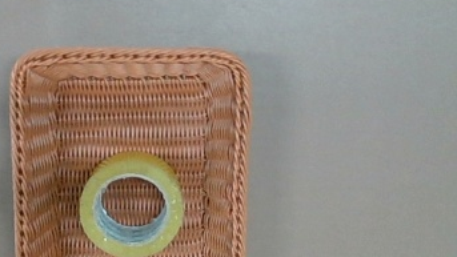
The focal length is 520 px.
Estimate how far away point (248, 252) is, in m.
0.609
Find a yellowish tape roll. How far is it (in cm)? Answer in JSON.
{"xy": [129, 241], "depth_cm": 56.8}
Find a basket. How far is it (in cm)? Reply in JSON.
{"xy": [84, 104], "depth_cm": 57.3}
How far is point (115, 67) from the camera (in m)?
0.554
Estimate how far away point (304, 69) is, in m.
0.580
